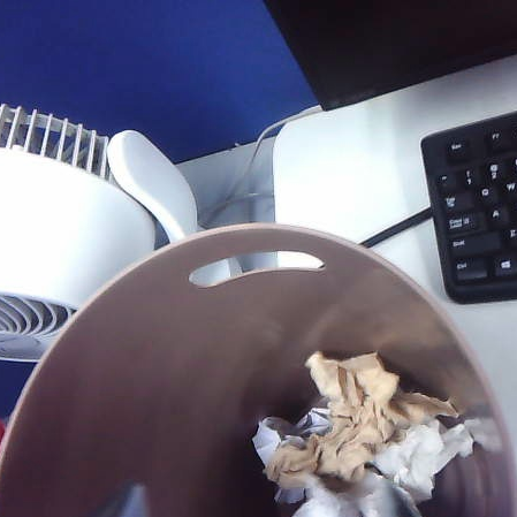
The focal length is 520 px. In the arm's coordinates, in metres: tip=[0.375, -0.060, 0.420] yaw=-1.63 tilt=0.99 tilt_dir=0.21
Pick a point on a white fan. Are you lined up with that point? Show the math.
White fan: at (47, 206)
Spot straight below the gripper: (462, 514)
Gap right in the image ≈ -0.219 m
Gap up in the image ≈ 0.174 m
Image right, in the arm's axes = (cos(yaw), sin(yaw)) = (cos(-1.63), sin(-1.63)) = (-0.059, -0.998)
Image up, in the arm's axes = (-sin(yaw), cos(yaw)) = (0.998, -0.059)
Move = gap right · image right + gap up · image up = -0.219 · (-0.059, -0.998) + 0.174 · (0.998, -0.059) = (0.187, 0.208) m
Target = tip + move = (0.375, -0.060) + (0.187, 0.208) = (0.562, 0.148) m
Distance to move = √(0.187² + 0.208²) = 0.280 m
Lined up (within 0.02 m)? 0.280 ≥ 0.02, so no
